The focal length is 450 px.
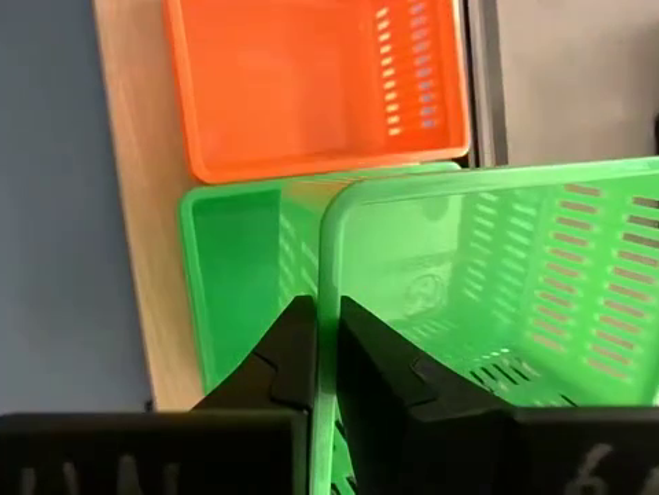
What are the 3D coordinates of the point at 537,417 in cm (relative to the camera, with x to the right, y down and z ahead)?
(1.6, 1.3, 3.7)

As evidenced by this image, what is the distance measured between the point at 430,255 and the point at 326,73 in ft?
0.472

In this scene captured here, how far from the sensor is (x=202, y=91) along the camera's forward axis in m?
0.235

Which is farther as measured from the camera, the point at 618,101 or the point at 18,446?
the point at 618,101

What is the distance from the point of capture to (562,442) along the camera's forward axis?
0.037m

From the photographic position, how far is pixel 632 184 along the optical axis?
16.5cm

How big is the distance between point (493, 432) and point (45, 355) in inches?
10.61

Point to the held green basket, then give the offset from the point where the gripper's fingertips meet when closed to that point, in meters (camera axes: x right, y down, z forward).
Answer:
[525,288], offset (0.082, 0.000, 0.089)

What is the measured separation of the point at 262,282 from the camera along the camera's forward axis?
252 mm

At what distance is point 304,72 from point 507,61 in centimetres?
157.3

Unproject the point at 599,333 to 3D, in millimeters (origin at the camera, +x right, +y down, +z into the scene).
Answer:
(104, 33, 182)

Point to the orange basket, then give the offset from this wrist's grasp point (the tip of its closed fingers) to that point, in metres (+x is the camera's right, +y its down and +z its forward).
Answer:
(313, 83), offset (-0.011, -0.116, 0.158)

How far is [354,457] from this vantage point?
0.273ft

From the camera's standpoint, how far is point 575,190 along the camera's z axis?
0.180 metres

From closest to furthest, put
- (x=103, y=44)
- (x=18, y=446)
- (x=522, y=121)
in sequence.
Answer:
(x=18, y=446) < (x=103, y=44) < (x=522, y=121)

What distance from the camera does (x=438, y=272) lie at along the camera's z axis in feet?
0.625

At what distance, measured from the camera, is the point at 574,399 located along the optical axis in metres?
0.185

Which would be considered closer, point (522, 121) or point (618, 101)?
point (522, 121)

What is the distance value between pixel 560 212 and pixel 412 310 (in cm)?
7.0
